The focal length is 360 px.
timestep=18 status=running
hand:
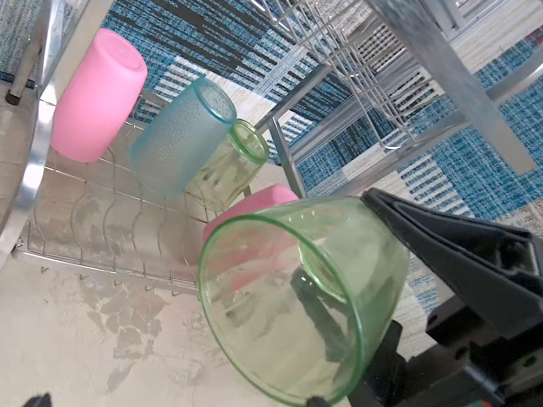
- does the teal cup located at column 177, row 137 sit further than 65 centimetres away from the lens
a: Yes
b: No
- b
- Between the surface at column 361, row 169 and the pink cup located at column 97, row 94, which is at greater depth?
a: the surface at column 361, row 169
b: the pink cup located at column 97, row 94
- a
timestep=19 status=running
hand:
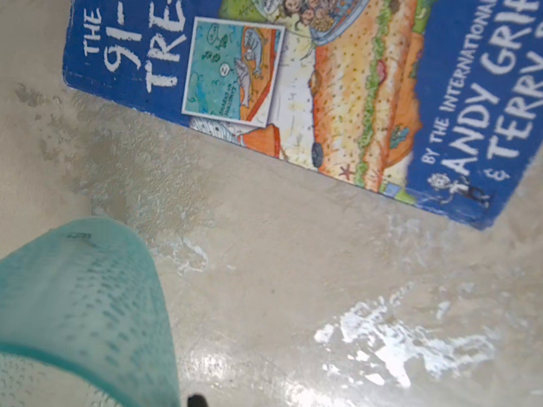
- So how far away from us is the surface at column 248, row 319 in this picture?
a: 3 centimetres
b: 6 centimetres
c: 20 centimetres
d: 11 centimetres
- c
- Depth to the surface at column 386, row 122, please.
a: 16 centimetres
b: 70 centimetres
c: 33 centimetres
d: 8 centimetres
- a
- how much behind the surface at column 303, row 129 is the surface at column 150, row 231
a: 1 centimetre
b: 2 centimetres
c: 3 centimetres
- c
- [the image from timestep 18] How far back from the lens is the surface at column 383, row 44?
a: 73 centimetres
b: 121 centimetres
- a
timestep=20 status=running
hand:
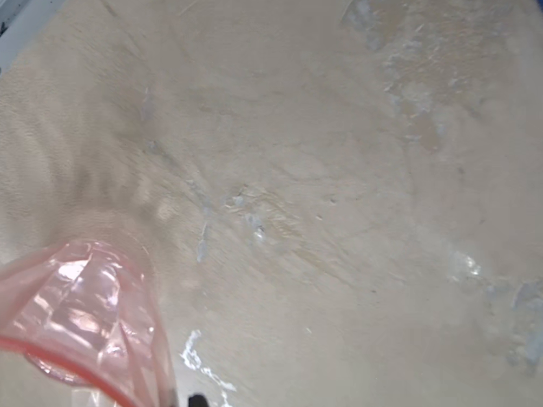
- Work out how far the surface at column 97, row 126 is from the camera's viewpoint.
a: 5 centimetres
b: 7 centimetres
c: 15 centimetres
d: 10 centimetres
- c
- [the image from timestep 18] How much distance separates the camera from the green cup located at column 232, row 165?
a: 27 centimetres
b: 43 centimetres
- b
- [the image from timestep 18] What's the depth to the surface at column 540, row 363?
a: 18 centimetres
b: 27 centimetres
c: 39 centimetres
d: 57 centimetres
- a
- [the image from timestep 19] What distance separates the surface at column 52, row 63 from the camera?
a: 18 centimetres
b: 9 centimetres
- a
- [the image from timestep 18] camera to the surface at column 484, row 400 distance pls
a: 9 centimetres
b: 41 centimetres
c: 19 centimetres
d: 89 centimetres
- c
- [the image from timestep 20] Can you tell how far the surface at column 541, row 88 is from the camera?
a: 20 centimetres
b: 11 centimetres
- a
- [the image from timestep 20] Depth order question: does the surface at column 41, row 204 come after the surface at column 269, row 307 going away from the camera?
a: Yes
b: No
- b
